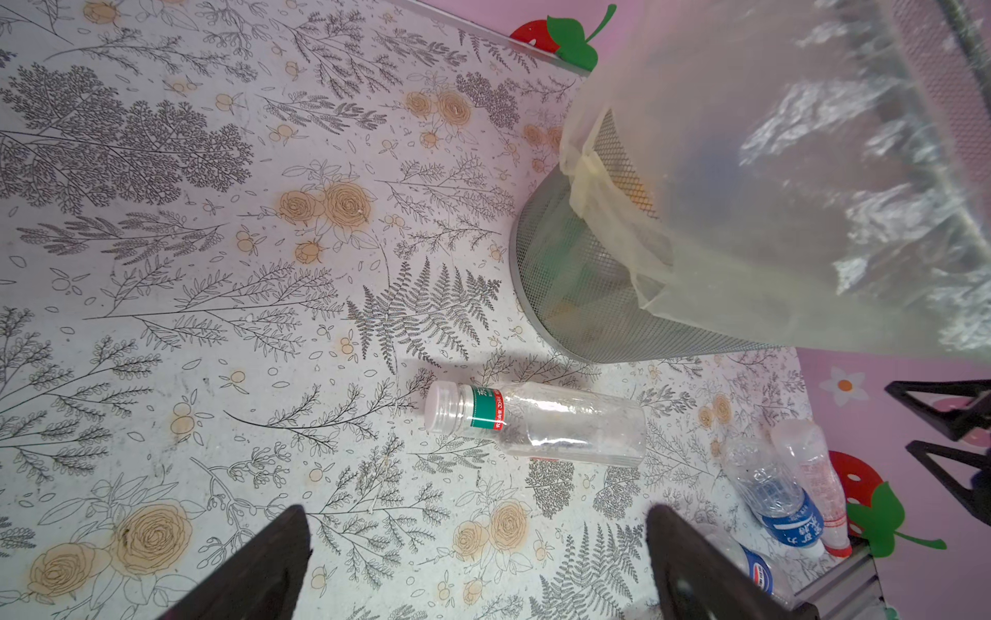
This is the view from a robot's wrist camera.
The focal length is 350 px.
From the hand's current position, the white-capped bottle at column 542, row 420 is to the right.
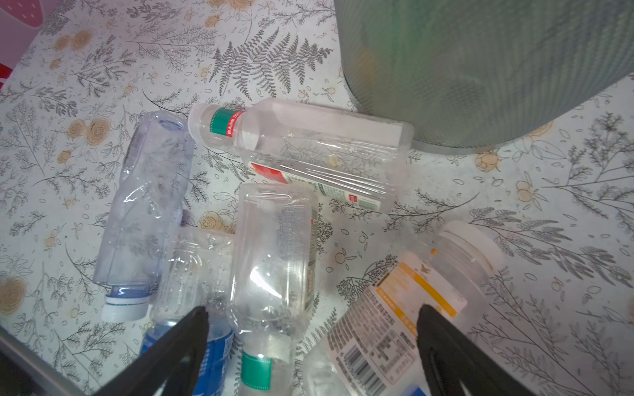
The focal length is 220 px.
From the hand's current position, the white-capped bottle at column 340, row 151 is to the right.
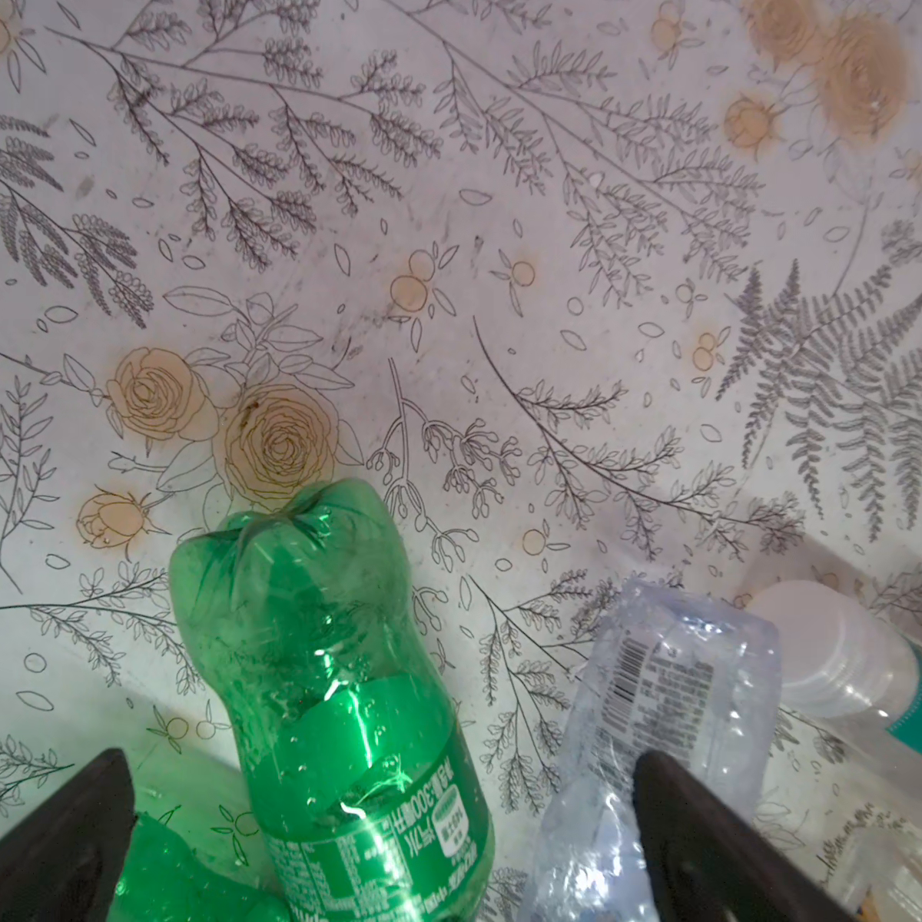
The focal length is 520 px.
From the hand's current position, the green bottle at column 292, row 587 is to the left.
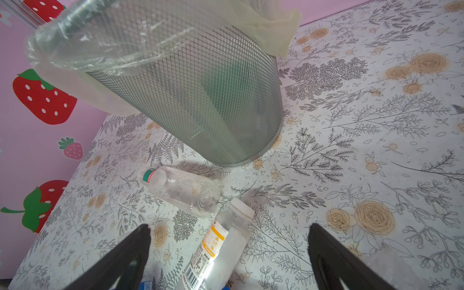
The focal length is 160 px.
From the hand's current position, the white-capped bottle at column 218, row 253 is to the left.
